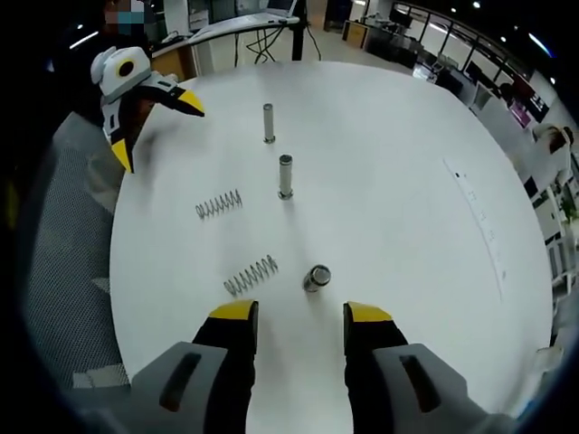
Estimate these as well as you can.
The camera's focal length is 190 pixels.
Find the distance between the point at (414, 100) and the camera.
~38.0 centimetres

How far is the point at (338, 94) to the point at (271, 119)?
~21.6 centimetres

How far is the point at (175, 198) from where the picture was taken?
~20.6 centimetres

Straight-line distance, the point at (175, 198) to the point at (281, 278)?
~16.5 centimetres

